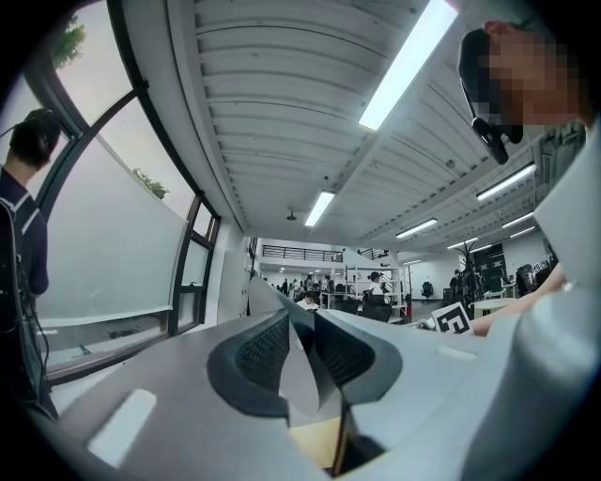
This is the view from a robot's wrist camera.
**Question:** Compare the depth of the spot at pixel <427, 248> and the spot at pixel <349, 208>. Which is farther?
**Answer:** The spot at pixel <427, 248>.

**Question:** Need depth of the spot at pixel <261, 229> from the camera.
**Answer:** 13.4 feet.

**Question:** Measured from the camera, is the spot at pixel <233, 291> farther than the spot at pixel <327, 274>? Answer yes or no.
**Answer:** No.

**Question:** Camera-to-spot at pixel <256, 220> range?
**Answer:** 12.1 feet.

